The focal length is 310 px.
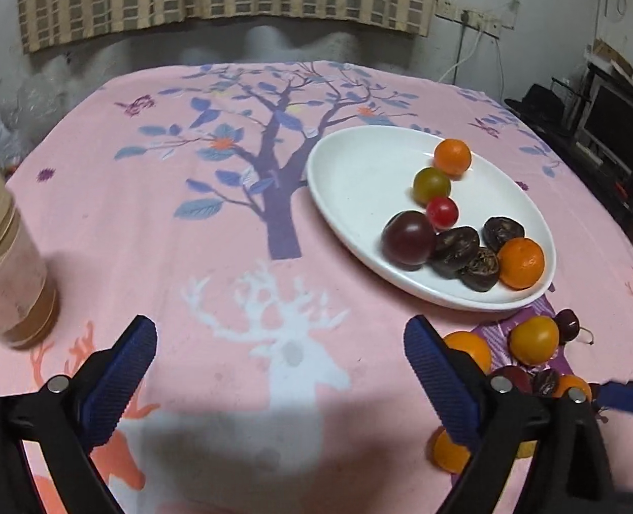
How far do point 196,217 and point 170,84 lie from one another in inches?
14.08

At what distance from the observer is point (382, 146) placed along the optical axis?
33.9 cm

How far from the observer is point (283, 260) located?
0.750 ft

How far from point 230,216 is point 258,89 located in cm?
30.8

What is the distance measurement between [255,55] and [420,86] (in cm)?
60.3

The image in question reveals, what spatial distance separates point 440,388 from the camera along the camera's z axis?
3.38 inches

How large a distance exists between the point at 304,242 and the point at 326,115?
0.811 ft

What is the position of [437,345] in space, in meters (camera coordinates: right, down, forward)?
(0.040, 0.029, 0.094)

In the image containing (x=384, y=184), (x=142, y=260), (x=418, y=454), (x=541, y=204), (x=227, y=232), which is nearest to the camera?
(x=418, y=454)

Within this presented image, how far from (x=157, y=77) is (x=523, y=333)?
65.5 centimetres

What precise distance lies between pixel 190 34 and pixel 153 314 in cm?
101.1

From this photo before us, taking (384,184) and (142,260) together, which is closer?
(142,260)

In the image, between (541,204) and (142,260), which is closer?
(142,260)

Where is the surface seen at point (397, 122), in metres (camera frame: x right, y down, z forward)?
(0.127, -0.200, 0.430)

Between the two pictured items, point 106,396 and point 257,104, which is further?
point 257,104

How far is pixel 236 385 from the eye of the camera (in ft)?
0.536

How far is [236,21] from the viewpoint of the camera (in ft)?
2.543

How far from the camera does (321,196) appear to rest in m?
0.243

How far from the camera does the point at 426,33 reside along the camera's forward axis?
0.783 metres

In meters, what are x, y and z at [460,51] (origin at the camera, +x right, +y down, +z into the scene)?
(0.607, -0.792, 0.951)

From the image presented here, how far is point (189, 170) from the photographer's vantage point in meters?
0.287

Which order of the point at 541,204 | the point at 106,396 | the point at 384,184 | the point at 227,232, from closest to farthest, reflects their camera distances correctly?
the point at 106,396 < the point at 227,232 < the point at 384,184 < the point at 541,204

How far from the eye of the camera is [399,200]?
294 mm
